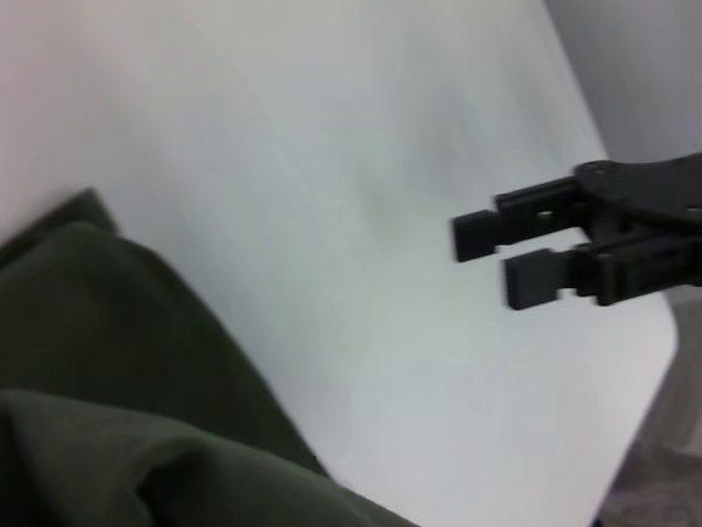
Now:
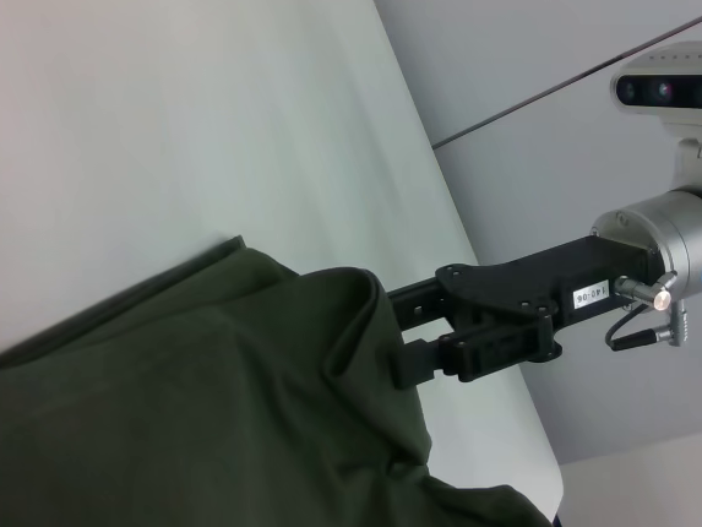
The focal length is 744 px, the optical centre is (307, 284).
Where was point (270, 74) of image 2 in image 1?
out of view
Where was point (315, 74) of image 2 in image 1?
out of view
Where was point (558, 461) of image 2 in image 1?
[675, 303]
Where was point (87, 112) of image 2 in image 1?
out of view
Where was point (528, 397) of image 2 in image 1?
hidden
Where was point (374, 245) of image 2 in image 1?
[371, 96]
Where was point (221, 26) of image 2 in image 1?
out of view
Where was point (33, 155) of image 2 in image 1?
out of view
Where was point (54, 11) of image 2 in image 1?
out of view
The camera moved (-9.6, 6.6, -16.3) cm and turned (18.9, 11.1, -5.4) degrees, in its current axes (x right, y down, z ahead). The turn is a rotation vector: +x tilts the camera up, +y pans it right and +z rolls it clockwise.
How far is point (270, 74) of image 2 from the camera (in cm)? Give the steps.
Match in image 1: out of view, so can't triangulate
Depth ≈ 53.2 cm
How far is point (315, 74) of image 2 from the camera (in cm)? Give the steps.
Match in image 1: out of view, so can't triangulate
Depth ≈ 60.4 cm
